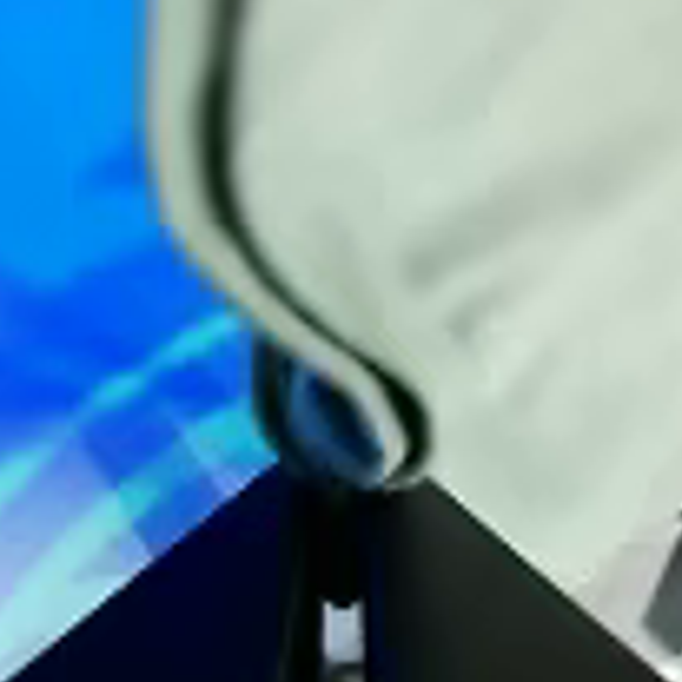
Distance from camera: which is greater, the surface at x=36, y=155 or the surface at x=62, y=499?

the surface at x=62, y=499

Measure how far the surface at x=109, y=480 and the surface at x=49, y=427 are from each other.

about 0.019 m

So how far away from us is the surface at x=29, y=367 in this picture?

about 0.195 m

Where along the depth axis is the surface at x=109, y=480, counting from the camera?

about 0.221 m

How far from the camera would you say the surface at x=49, y=427 is?

about 0.206 m

Quick one: depth of the surface at x=148, y=380?

about 0.212 m

Estimate the distance from the camera to the surface at x=43, y=281.

about 0.186 m

